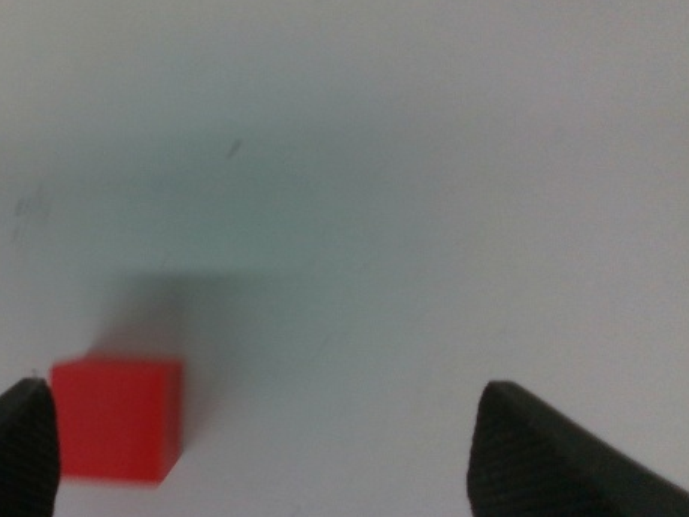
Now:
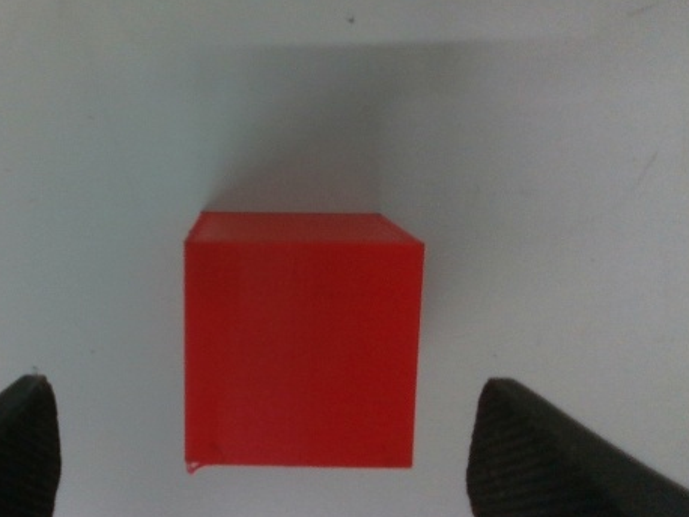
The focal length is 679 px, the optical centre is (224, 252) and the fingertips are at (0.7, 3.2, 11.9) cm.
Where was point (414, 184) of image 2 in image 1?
[199, 347]
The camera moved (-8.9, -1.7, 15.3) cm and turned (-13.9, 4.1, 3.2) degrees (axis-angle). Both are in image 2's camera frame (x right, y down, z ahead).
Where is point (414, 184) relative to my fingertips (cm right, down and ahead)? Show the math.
Match in image 1: (199, 347)
Lens distortion: small
With the camera's turn undone = (199, 347) rotated by (13.9, -4.1, -3.2) degrees = (151, 184)
Disparity in x = 151 − 414 = -263 px
Pixels from centre = 151 − 224 = -73 px
Depth = (focal length × move right − pixels from centre × move ahead) ÷ disparity = (679 × (-8.9) − (-73) × 15.3) ÷ (-263) = (-6043.1 − (-1116.9)) ÷ (-263) = -4926.2 ÷ (-263) = 18.7 cm
Right of the camera = (x − centre x) × depth ÷ focal length = (414 − 224) × 18.7 ÷ 679 = 5.2 cm
Down from the camera = (y − centre y) × depth ÷ focal length = (184 − 252) × 18.7 ÷ 679 = -1.9 cm
Offset = (right, down, depth) − fingertips = (5.2, -1.9, 18.7) − (0.7, 3.2, 11.9) = (4.5, -5.1, 6.8) cm
Would closing now pinch that exact spot? no
